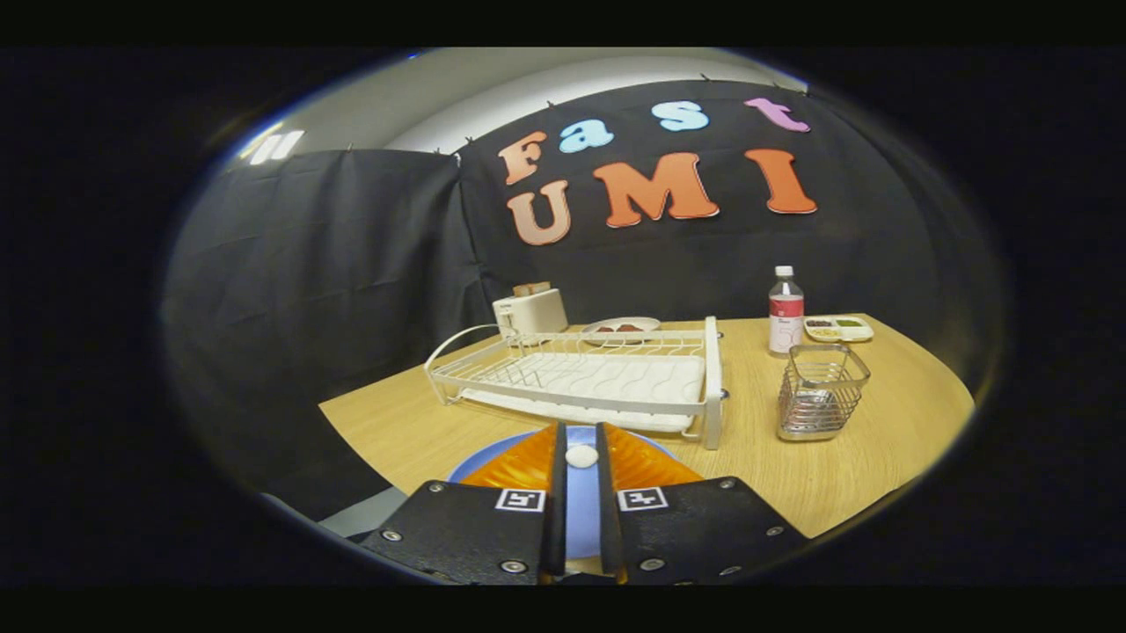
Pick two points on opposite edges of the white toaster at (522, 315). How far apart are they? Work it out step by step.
Physical span ≈ 19.0 cm
Edges: (496, 320), (564, 309)
Apparent span = √((564 − 496)² + (320 − 309)²) = 69 px
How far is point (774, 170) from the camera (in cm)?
49.9
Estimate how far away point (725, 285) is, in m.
0.68
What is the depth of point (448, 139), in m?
1.04
